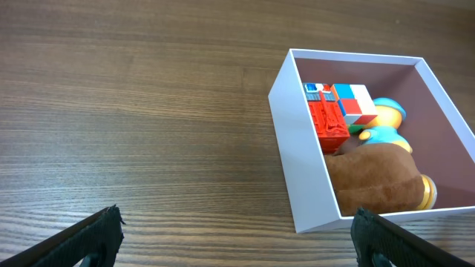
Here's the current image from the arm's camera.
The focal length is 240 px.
<question>Quick one: depth of the brown plush toy at (378, 181) in m? Leave out the unit.</question>
<answer>0.243</answer>
<question>The brown plush toy at (378, 181) sits on which side of the fingers, left or right?</question>
<answer>right</answer>
